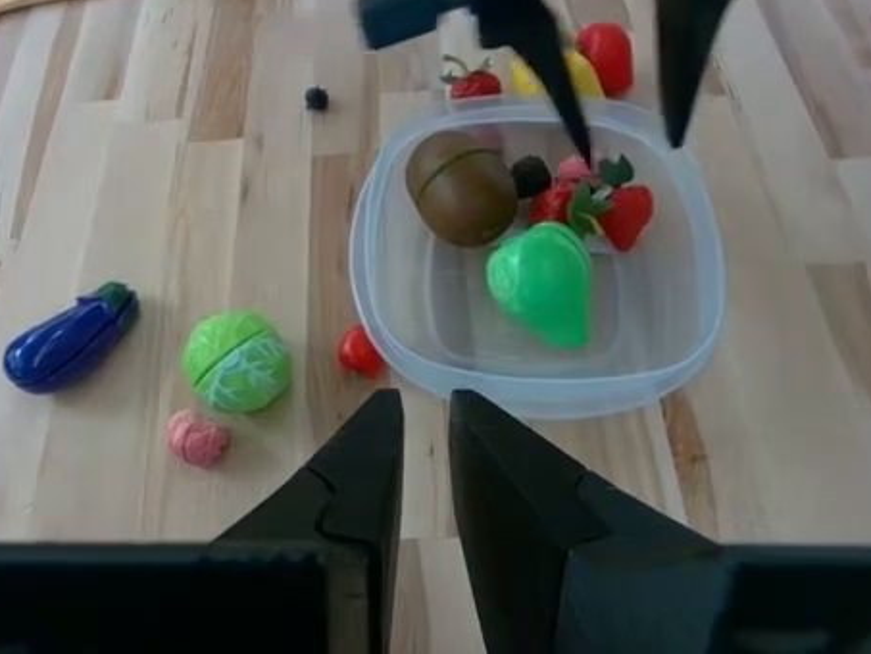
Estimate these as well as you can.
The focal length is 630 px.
<question>how much further does the gripper need to advance to be level with the red berry
Answer in centimetres. Leave out the unit.</question>
<answer>19.2</answer>
<question>The green leafy ball within 40 cm of the fingers' ends?</question>
<answer>yes</answer>
<question>fingertips to the purple eggplant under 60 cm?</question>
<answer>yes</answer>
<question>Is my end effector aligned on the red berry inside 3 cm?</question>
<answer>no</answer>
<question>Current distance from fingertips to the brown kiwi, in centimetres? Leave out the unit.</question>
<answer>23.2</answer>
